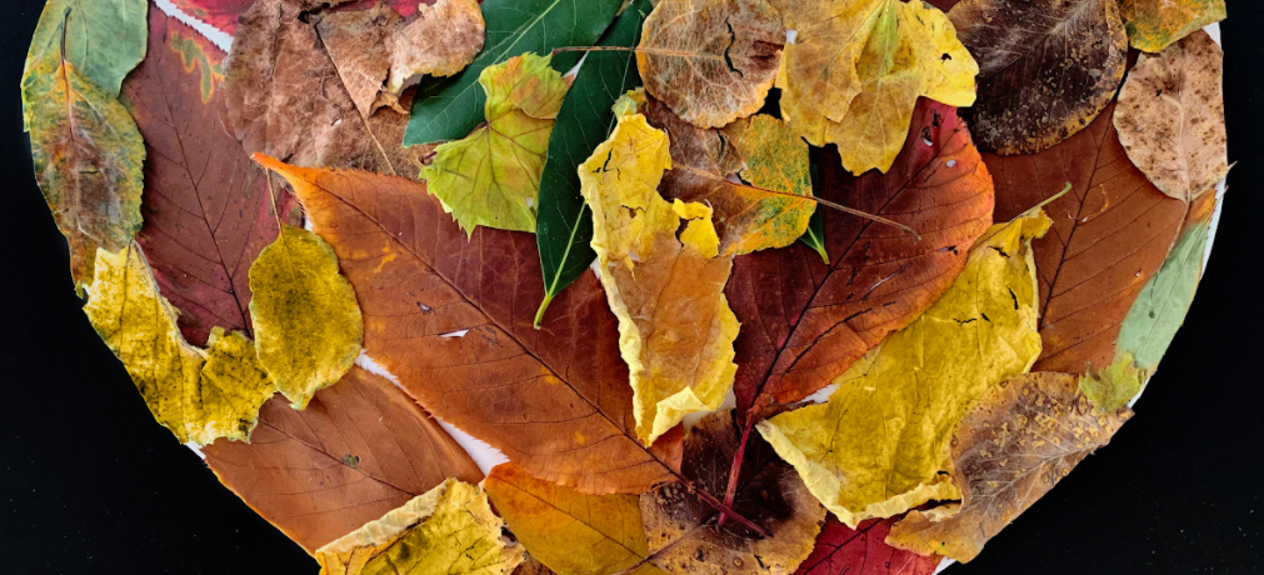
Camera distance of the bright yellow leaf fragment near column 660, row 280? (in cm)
16.3 centimeters
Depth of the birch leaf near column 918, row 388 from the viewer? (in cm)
17.0 centimeters
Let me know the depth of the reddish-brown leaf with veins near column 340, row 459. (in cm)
17.9 centimeters
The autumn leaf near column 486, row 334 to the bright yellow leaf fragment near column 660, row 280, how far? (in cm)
3.8 centimeters
